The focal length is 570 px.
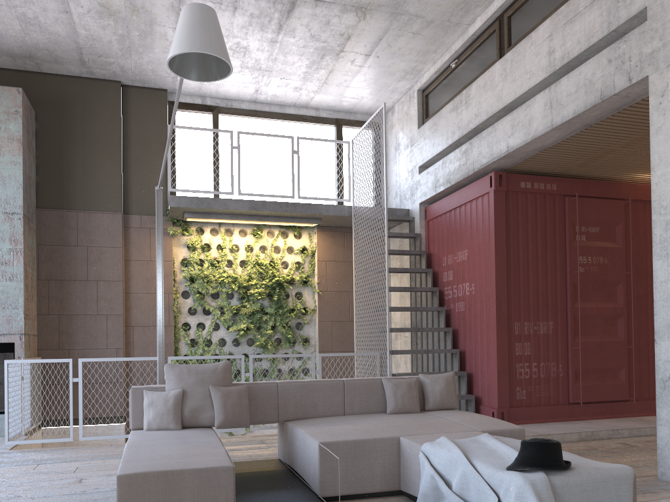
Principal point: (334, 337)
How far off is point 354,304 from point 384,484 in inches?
187

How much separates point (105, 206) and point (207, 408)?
5116mm

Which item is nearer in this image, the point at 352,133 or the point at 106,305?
the point at 106,305

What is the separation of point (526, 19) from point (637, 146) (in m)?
1.86

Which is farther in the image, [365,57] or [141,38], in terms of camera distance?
[365,57]

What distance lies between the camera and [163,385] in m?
4.88

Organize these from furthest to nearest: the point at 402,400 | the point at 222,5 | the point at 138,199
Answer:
the point at 138,199
the point at 222,5
the point at 402,400

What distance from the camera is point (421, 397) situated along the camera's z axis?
550 centimetres

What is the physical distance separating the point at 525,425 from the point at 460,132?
386 centimetres

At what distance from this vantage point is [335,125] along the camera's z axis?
9836 millimetres

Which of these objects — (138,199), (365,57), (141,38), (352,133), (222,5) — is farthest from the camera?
(352,133)

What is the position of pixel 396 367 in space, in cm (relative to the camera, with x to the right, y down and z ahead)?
(103, 50, 969)

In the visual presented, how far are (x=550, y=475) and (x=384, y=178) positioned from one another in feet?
17.7

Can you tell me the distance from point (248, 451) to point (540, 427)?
11.2ft

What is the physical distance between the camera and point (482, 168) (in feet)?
23.1

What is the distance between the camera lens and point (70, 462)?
5.66 meters

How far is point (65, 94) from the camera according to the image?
8.37 meters

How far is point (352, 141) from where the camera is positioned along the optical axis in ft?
28.4

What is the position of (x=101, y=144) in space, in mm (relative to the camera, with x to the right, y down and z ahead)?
(-3455, -2856, 8499)

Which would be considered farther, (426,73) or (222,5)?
(426,73)

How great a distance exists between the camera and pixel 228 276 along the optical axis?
9.20m

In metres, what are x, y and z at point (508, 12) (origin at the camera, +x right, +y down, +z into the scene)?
(1.99, -3.73, 6.58)

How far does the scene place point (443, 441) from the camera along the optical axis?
145 inches
